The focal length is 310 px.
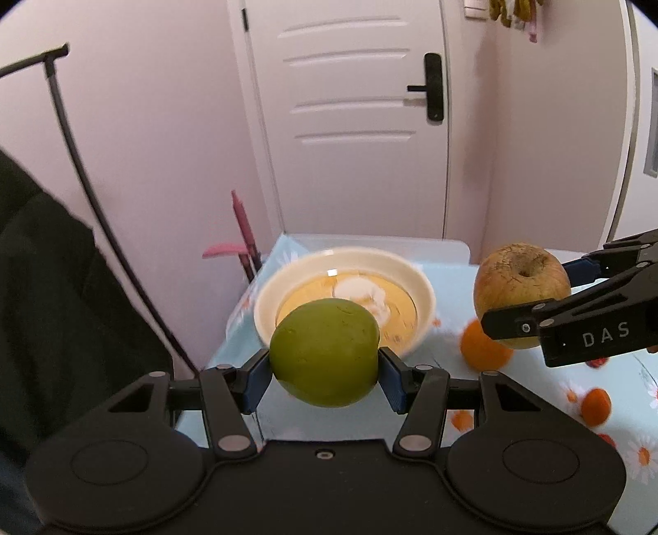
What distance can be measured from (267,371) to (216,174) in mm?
1046

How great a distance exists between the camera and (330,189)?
1.300 m

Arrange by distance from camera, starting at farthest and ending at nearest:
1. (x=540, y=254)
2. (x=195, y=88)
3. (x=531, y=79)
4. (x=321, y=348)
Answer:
(x=195, y=88), (x=531, y=79), (x=540, y=254), (x=321, y=348)

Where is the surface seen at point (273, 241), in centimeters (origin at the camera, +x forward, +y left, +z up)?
(152.8, 26.4, 21.8)

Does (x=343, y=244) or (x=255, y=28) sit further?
(x=255, y=28)

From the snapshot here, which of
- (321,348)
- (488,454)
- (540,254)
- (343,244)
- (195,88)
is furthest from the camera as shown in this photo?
(195,88)

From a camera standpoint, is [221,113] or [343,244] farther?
[221,113]

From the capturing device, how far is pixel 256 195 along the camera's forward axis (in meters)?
1.317

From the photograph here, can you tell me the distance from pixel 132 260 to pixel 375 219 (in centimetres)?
100.9

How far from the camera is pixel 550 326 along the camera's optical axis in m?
0.102

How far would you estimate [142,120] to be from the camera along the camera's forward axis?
0.621 meters

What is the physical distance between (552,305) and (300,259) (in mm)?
325

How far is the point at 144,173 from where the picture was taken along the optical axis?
0.673 metres

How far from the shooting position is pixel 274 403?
0.913 feet

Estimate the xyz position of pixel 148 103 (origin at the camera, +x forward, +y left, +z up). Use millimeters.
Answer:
(625, 483, 495)

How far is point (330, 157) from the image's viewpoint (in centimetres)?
120.7

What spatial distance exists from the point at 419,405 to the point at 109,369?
0.229 metres

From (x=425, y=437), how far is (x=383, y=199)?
1.298m

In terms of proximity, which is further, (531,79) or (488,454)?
(531,79)

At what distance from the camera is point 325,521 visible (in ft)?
0.133

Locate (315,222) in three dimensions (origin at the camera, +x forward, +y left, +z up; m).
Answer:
(1.422, 0.049, 0.293)

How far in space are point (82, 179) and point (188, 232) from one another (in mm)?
567

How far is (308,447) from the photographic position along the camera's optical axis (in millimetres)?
61
